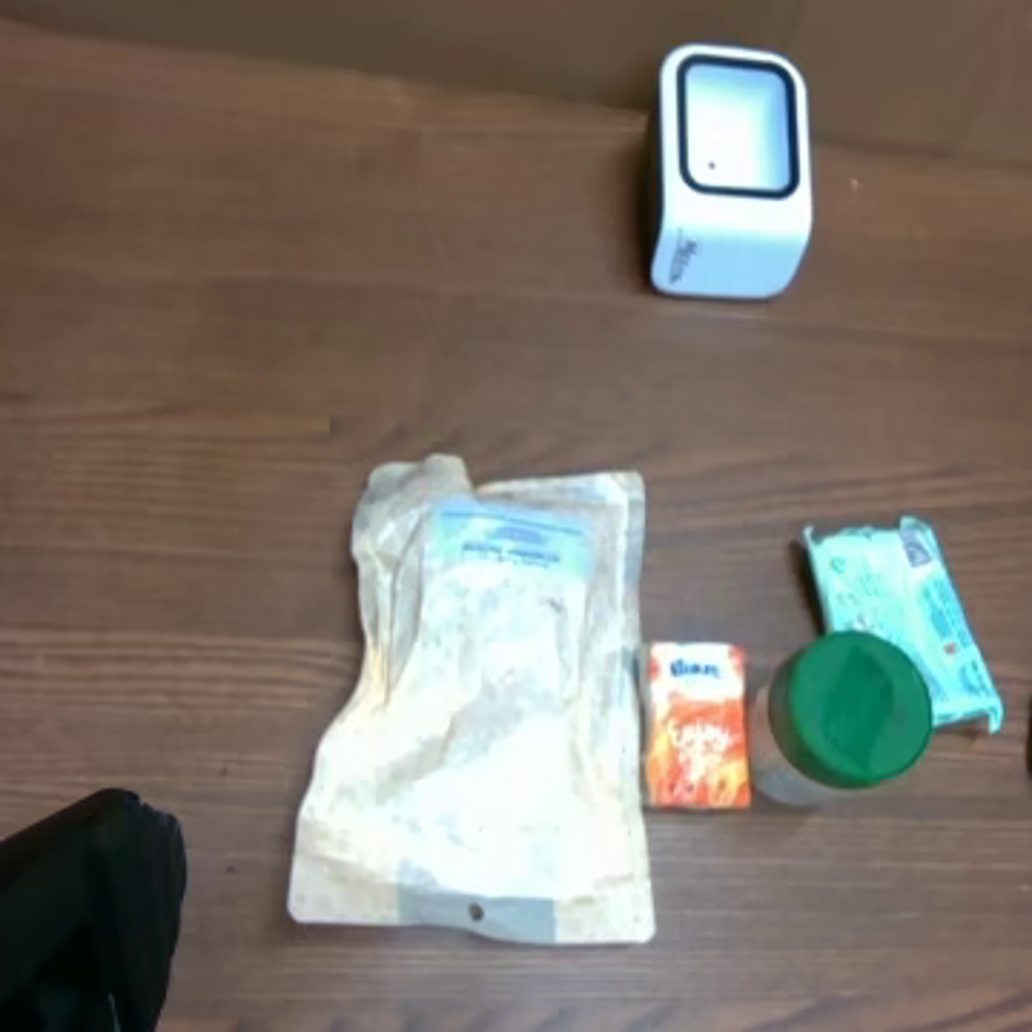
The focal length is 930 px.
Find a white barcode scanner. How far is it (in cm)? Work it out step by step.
Location: (729, 127)
Opposite edges: (652, 170), (809, 170)
Size in the image = 809 - 652 = 157 px
Actual size ~ 9.2 cm
Distance from the camera = focal length * actual size / size in the image = 930 * 9.2 / 157 = 54.5 cm
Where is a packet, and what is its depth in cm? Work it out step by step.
Location: (698, 775)
Opposite edges: (694, 645), (698, 806)
Size in the image = sqrt((698 - 694)**2 + (806 - 645)**2) = 161 px
Actual size ~ 7.4 cm
Distance from the camera = focal length * actual size / size in the image = 930 * 7.4 / 161 = 42.7 cm
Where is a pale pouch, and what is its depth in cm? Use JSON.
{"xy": [474, 806], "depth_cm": 40.4}
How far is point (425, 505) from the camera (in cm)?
44.1
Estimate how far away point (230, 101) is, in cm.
56.4
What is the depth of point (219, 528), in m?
0.458
